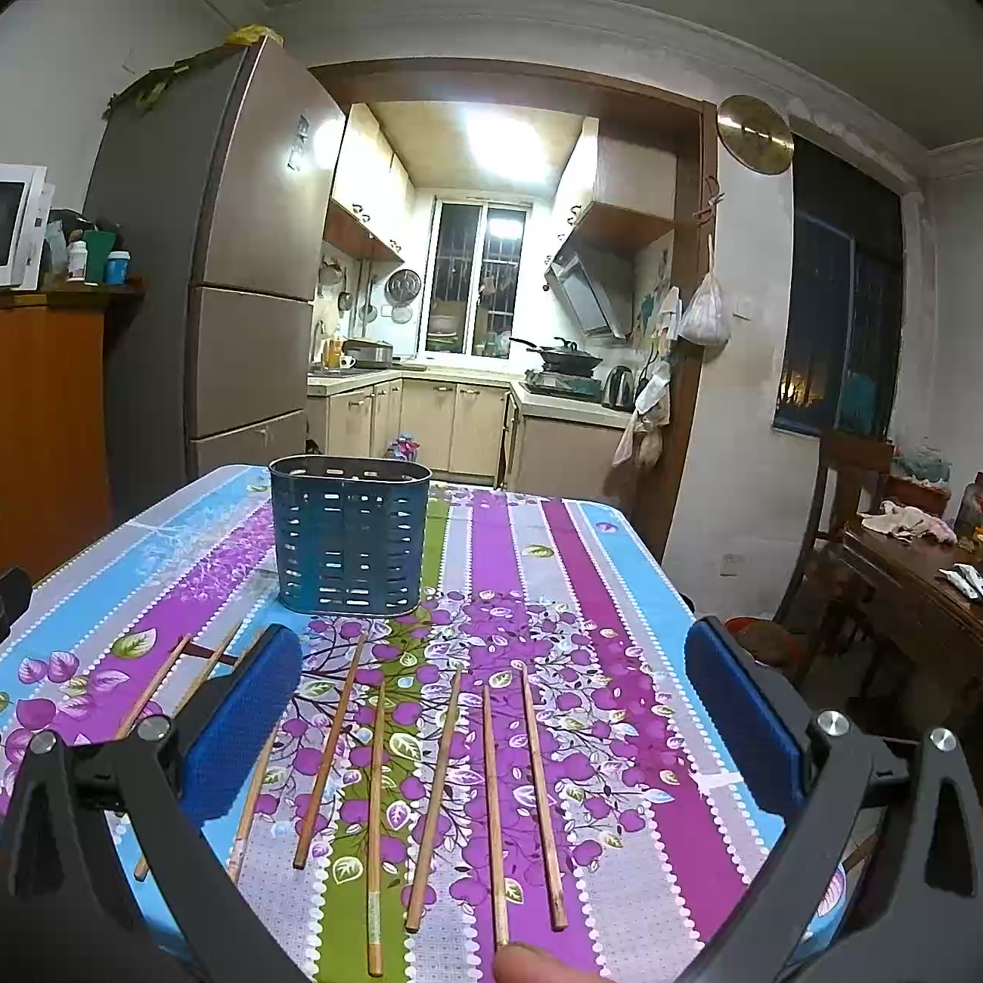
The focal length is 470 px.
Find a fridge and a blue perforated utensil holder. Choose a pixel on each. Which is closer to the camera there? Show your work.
Fridge: pixel (212, 178), depth ≈ 70.8 cm
Blue perforated utensil holder: pixel (346, 516), depth ≈ 39.8 cm
Comparison: 39.8 < 70.8
Closer: blue perforated utensil holder
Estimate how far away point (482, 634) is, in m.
0.43
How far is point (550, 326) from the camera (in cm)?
348.5
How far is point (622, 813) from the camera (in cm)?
24.6
